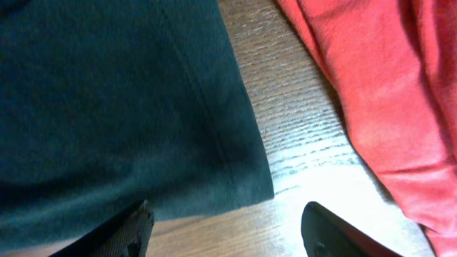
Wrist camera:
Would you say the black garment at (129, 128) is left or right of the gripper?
left
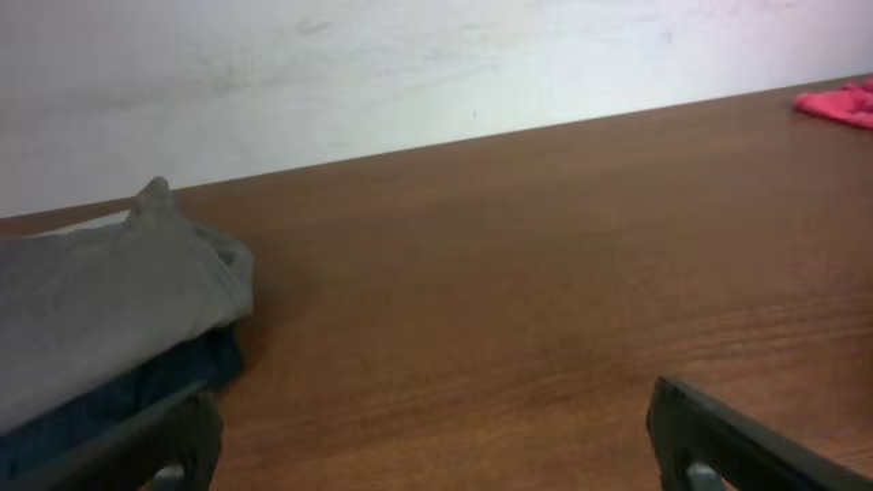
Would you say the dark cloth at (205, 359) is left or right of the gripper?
left
